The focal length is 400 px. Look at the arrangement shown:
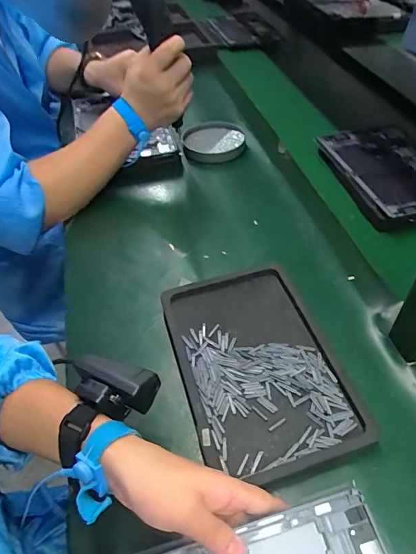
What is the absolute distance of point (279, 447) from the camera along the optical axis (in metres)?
0.343

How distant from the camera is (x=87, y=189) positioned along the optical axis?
685 mm

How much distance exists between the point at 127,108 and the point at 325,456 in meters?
0.541

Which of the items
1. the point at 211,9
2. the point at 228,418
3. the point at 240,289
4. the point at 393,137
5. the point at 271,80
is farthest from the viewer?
the point at 211,9

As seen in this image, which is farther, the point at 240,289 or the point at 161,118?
the point at 161,118

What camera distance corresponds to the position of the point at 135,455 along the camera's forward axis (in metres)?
0.281

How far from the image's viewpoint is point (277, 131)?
77.6 centimetres

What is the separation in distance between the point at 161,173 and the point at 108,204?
10.3 cm

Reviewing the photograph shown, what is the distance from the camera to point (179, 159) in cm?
70.5

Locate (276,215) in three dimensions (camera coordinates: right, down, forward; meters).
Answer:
(0.106, -0.091, 0.604)

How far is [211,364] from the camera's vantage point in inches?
16.17

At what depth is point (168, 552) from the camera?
272mm

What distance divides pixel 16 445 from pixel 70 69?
773 millimetres

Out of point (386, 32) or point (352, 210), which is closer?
point (352, 210)

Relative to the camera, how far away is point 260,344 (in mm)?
424

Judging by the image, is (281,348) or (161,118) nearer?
(281,348)

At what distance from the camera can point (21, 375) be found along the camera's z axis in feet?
1.162

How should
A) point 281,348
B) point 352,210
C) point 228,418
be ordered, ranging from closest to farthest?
1. point 228,418
2. point 281,348
3. point 352,210

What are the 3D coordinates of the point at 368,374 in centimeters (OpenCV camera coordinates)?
(17.0, 10.3, 39.7)

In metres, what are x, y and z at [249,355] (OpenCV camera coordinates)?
(0.045, 0.084, 0.413)

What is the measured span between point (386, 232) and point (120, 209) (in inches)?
16.59

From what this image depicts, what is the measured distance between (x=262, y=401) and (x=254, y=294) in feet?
0.469

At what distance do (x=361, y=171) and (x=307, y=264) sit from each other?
0.750 ft
